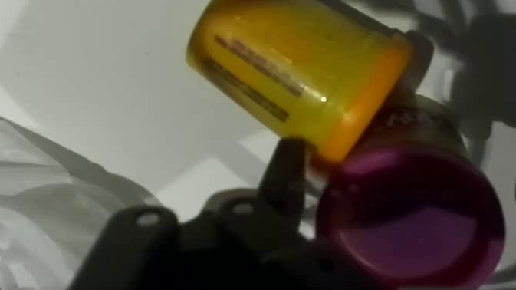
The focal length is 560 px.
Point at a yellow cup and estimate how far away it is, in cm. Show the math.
Location: (302, 66)
Opposite edges: (208, 7), (379, 108)
Span in pixels = √((379 − 208)² + (108 − 7)²) = 199 px
Real span ≈ 6.0 cm
Depth = focal length × real span / span in pixels = 560 × 6.0 / 199 = 16.9 cm
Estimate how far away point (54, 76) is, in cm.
21.8
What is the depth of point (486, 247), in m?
0.149
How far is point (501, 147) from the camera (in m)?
0.197
